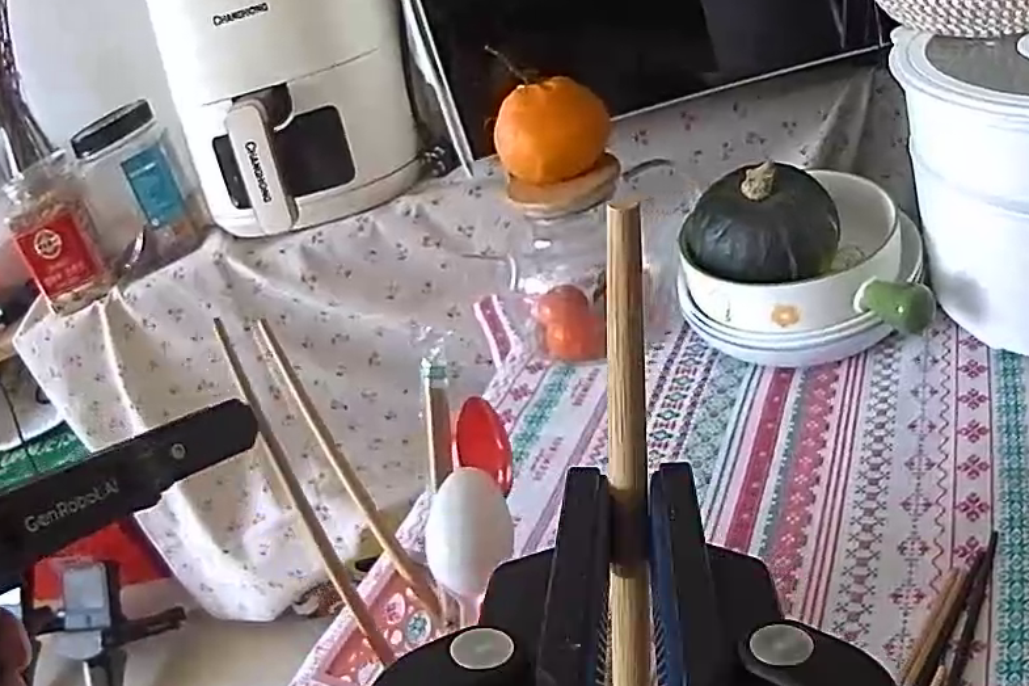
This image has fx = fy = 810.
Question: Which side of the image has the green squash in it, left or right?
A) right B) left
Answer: A

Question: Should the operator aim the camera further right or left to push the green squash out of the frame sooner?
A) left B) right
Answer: A

